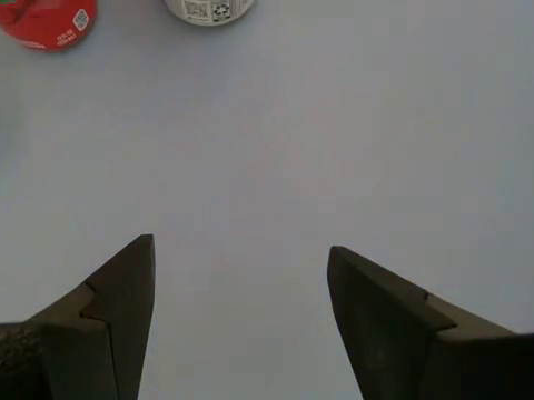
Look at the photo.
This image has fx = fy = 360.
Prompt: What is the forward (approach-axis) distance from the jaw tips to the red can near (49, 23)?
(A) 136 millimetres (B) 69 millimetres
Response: A

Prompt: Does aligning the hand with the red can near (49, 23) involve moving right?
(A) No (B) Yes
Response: A

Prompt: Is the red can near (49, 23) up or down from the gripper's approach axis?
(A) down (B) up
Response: B

